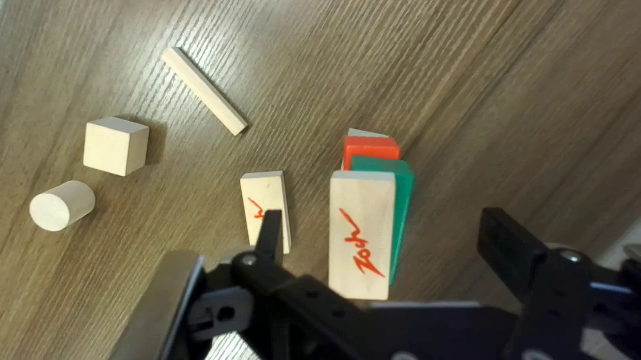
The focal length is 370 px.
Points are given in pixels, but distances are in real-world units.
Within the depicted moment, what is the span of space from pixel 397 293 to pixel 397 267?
24mm

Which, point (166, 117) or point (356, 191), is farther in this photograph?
point (166, 117)

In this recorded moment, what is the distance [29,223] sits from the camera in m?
0.291

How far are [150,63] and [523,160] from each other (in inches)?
10.24

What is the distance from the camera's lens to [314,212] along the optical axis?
0.892 ft

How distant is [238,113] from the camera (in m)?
0.254

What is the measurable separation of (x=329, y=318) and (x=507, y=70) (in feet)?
0.708

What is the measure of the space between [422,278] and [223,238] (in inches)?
6.17

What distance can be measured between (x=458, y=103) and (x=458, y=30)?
0.045 meters

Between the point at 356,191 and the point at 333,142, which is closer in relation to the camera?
the point at 356,191

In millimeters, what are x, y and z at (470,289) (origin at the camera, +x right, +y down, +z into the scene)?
(115, 84, 282)

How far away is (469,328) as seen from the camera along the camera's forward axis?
0.089 metres

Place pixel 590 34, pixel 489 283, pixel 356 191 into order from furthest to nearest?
pixel 489 283
pixel 590 34
pixel 356 191

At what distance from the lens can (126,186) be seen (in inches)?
10.85

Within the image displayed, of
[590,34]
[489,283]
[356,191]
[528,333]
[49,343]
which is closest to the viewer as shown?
[528,333]

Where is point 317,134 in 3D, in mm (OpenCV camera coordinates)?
(-2, -33, 254)

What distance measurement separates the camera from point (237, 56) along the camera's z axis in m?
0.242

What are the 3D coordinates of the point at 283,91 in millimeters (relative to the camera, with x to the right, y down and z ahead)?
(-25, -61, 247)

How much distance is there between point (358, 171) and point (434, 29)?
0.115 meters

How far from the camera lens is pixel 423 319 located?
0.092 meters

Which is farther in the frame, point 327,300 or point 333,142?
point 333,142

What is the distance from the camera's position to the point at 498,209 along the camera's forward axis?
0.156 m

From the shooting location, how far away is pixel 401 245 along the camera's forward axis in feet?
0.902
